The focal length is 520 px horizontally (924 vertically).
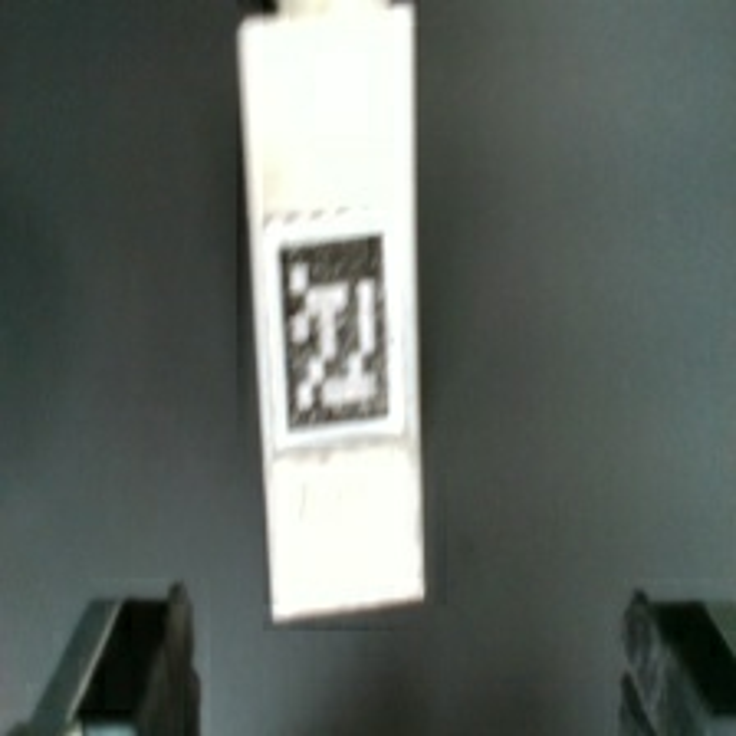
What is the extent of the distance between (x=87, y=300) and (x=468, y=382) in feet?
0.305

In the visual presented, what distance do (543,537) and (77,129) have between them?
0.127m

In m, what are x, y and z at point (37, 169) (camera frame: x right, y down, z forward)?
(-0.078, -0.025, 0.121)

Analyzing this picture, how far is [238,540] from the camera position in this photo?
13.2 cm

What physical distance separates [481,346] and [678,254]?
1.96 inches

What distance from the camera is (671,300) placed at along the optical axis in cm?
13.0

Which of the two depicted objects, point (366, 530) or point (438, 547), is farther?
point (438, 547)

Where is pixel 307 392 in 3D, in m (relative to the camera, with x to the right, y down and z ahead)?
(-0.013, 0.003, 0.099)

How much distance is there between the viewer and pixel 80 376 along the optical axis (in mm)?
126

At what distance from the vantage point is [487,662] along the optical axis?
0.455ft

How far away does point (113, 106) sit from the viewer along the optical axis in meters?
0.120

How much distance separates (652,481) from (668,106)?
0.173ft

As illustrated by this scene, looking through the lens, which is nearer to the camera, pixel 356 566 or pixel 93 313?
pixel 356 566

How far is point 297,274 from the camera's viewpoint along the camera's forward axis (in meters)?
0.096

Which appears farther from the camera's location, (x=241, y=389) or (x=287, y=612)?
(x=241, y=389)

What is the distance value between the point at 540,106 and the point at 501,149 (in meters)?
0.011

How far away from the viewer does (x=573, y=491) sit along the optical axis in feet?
0.440

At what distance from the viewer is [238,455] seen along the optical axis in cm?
13.0

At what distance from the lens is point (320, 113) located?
9.3cm

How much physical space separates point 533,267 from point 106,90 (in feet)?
0.339

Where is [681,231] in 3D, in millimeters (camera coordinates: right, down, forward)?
(76, -18, 128)
